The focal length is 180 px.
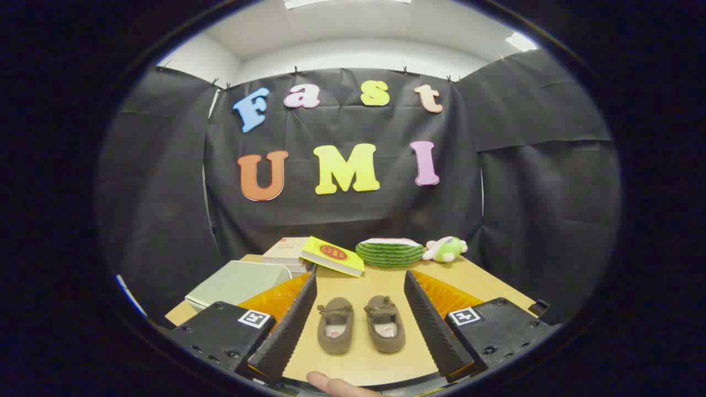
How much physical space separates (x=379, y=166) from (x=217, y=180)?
104.5cm

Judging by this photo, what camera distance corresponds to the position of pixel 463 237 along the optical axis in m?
1.087

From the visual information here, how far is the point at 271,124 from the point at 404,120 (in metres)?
0.834

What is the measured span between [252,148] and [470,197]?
145.7cm

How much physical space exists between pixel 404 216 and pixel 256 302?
1.024m

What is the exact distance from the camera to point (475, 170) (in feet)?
3.396

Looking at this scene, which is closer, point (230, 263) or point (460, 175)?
point (230, 263)

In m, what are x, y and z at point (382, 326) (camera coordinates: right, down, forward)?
(0.052, 0.310, 0.315)

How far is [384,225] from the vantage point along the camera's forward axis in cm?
104.6

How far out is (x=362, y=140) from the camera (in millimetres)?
994

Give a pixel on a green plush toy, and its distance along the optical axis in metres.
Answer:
[445,249], 0.701 metres

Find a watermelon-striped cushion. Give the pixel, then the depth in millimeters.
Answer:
(389, 253), 727 millimeters

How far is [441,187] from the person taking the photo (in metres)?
1.047

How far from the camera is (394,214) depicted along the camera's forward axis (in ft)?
3.421

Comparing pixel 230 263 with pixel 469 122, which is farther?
pixel 469 122

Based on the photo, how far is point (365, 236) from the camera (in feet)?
3.420

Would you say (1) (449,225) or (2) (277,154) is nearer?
(2) (277,154)

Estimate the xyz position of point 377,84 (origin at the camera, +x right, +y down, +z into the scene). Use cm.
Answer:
(12.3, -94.4, 95.5)

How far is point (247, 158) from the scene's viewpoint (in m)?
0.936

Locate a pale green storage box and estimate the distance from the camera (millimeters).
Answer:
(237,282), 436 millimeters

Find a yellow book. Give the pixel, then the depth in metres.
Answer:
(332,255), 0.731 metres
